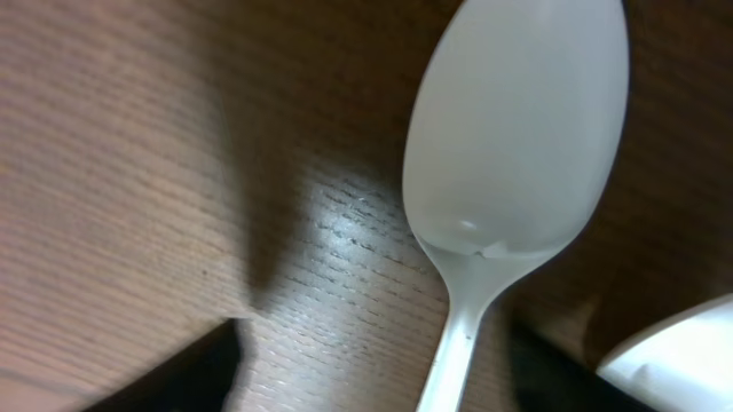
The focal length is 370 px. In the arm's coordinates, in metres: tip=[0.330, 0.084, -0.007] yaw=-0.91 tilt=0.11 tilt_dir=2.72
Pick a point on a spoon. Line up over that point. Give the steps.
Spoon: pixel (518, 121)
Spot straight below the gripper: (368, 320)
Error right in the image ≈ 0.028 m
Error up in the image ≈ 0.056 m
Image right, in the arm's axes = (cos(yaw), sin(yaw)) = (cos(-0.91), sin(-0.91)) = (0.614, -0.790)
Image up, in the arm's axes = (-sin(yaw), cos(yaw)) = (0.790, 0.614)
Move = error right × image right + error up × image up = 0.028 × (0.614, -0.790) + 0.056 × (0.790, 0.614) = (0.061, 0.012) m
New position = tip + move = (0.330, 0.084) + (0.061, 0.012) = (0.391, 0.096) m
Distance to move = √(0.061² + 0.012²) = 0.062 m
Already lined up (within 0.02 m)? 0.062 ≥ 0.02, so no
